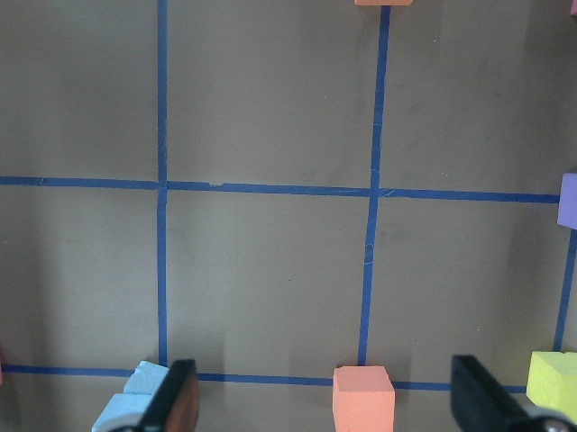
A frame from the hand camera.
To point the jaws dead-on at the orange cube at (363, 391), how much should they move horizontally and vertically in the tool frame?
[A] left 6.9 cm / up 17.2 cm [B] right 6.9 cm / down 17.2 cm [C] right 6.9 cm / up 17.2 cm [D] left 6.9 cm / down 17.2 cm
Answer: B
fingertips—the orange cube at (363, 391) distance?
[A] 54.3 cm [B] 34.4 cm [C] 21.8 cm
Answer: B
